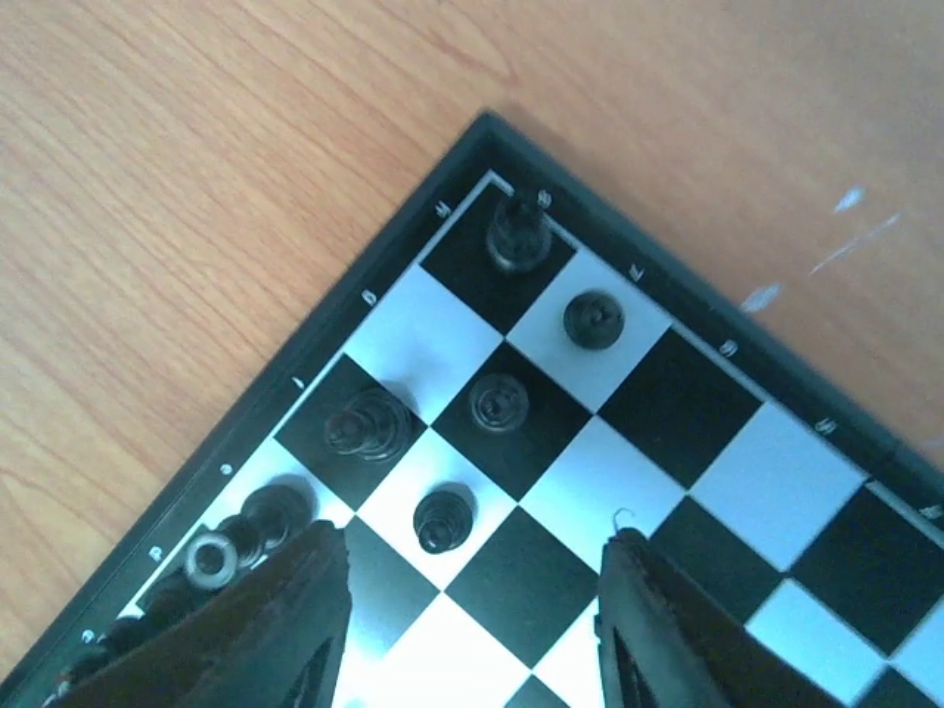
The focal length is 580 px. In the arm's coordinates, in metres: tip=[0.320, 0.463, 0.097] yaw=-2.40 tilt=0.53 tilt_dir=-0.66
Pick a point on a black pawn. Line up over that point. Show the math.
Black pawn: pixel (595, 320)
Going straight down, the gripper lands at: (501, 495)
Gap right in the image ≈ 0.024 m
Gap up in the image ≈ 0.046 m
Image right, in the arm's axes = (cos(yaw), sin(yaw)) = (cos(-2.40), sin(-2.40)) = (-0.737, -0.675)
Image up, in the arm's axes = (-sin(yaw), cos(yaw)) = (0.675, -0.737)
Move = gap right × image right + gap up × image up = 0.024 × (-0.737, -0.675) + 0.046 × (0.675, -0.737) = (0.013, -0.050) m
New position = tip + move = (0.320, 0.463) + (0.013, -0.050) = (0.333, 0.413) m
Length of the move = √(0.013² + (-0.050)²) = 0.052 m
Lined up before the move (within 0.02 m)? 0.052 ≥ 0.02, so no
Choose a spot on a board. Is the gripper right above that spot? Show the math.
Board: pixel (693, 434)
Going straight down, the gripper lands at: (501, 495)
Gap right in the image ≈ 0.051 m
Gap up in the image ≈ 0.017 m
Image right, in the arm's axes = (cos(yaw), sin(yaw)) = (cos(-2.40), sin(-2.40)) = (-0.737, -0.675)
Image up, in the arm's axes = (-sin(yaw), cos(yaw)) = (0.675, -0.737)
Move = gap right × image right + gap up × image up = 0.051 × (-0.737, -0.675) + 0.017 × (0.675, -0.737) = (-0.026, -0.047) m
New position = tip + move = (0.320, 0.463) + (-0.026, -0.047) = (0.294, 0.416) m
Length of the move = √((-0.026)² + (-0.047)²) = 0.054 m
Lined up (within 0.02 m)? 0.054 ≥ 0.02, so no
